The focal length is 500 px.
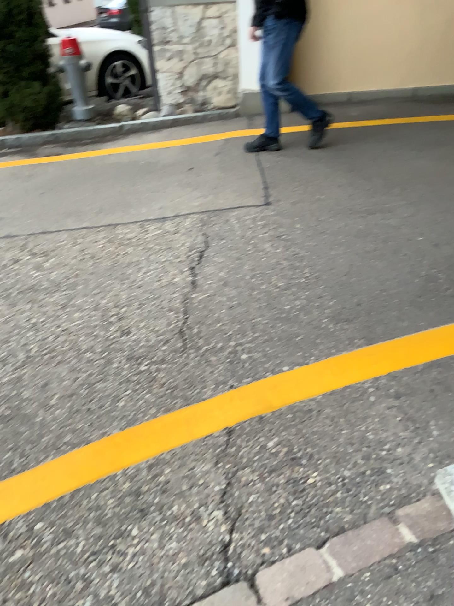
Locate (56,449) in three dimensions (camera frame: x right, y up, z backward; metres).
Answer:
(-0.57, -0.51, -1.68)

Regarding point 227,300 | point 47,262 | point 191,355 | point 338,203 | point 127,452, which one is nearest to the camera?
point 127,452

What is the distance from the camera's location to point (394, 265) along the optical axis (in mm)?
2406

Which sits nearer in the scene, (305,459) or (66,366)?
(305,459)

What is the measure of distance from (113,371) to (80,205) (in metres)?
1.91

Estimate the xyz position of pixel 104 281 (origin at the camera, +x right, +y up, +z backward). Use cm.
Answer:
(-63, 8, -258)

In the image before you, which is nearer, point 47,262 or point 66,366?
point 66,366

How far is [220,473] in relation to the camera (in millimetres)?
1532

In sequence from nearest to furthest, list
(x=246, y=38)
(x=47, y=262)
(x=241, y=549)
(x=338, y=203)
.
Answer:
(x=241, y=549), (x=47, y=262), (x=338, y=203), (x=246, y=38)

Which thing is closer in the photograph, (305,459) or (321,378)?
(305,459)

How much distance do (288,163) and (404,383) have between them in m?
2.37

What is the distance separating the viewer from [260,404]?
5.73 feet

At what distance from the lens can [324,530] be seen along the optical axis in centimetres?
134

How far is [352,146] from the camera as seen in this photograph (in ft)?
13.0

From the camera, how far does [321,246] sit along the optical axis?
2.63 meters

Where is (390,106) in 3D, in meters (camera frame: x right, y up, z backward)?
(1.61, 1.86, -4.89)

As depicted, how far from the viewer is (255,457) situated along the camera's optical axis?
1.56 m

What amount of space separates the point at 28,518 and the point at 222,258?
1548 mm

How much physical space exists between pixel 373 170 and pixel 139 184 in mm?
1708

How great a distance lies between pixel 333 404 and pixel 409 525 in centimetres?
47

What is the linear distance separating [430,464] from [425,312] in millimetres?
755

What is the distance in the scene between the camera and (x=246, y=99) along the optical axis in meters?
4.89

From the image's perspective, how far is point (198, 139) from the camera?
4566mm
